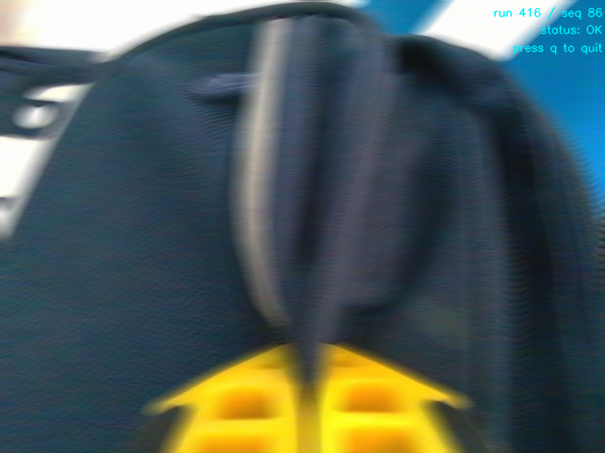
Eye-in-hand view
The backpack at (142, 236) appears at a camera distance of 12.4 centimeters.
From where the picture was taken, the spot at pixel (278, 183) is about 9.3 centimeters away.
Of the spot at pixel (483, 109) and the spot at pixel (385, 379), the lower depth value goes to the spot at pixel (385, 379).
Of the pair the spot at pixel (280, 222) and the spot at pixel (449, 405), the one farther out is the spot at pixel (280, 222).
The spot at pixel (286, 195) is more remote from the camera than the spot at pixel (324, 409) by 2.9 centimeters.
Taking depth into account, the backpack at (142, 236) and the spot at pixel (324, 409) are 8.9 centimeters apart.
